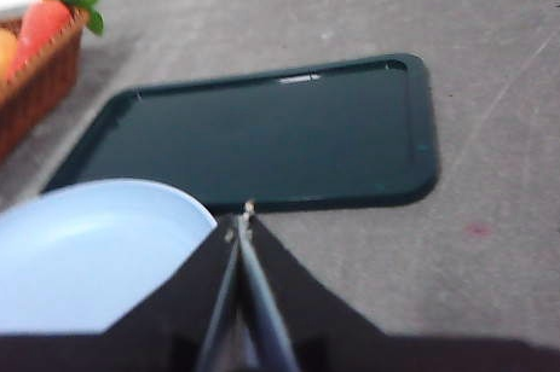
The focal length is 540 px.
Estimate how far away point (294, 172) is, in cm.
34.2
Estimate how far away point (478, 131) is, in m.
0.334
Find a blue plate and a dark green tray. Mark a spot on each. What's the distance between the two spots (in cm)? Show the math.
Blue plate: at (69, 259), depth ≈ 32.3 cm
Dark green tray: at (335, 134), depth ≈ 36.5 cm
Gap across the image ≈ 18.0 cm
Depth gap = 36.5 - 32.3 = 4.2 cm
Straight-line distance = sqrt(gap across the image^2 + depth gap^2) = sqrt(18.0^2 + 4.2^2) = 18.5 cm
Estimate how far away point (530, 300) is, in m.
0.234
